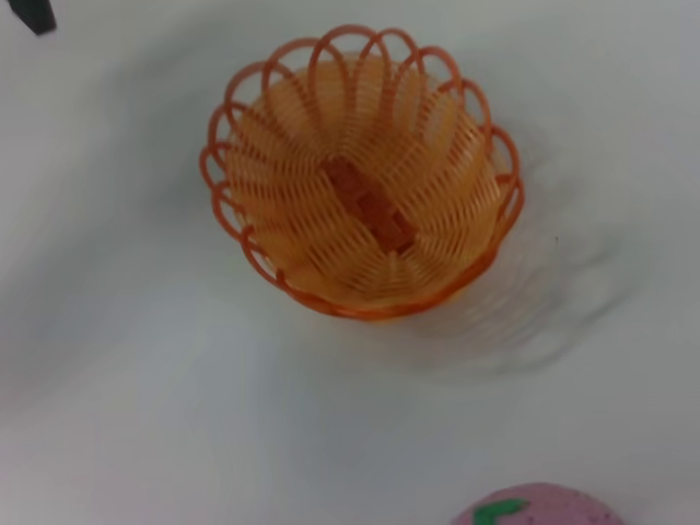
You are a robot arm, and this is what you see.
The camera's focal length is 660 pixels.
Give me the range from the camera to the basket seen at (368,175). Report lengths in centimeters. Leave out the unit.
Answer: 32.5
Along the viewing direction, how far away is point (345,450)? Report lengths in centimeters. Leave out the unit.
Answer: 25.9
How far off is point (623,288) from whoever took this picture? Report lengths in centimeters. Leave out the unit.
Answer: 26.2
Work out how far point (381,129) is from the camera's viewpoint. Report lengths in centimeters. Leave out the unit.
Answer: 33.4
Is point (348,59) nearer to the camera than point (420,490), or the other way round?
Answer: point (420,490)
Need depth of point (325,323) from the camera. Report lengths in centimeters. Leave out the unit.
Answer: 29.5
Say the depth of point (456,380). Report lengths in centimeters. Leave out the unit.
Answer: 26.2
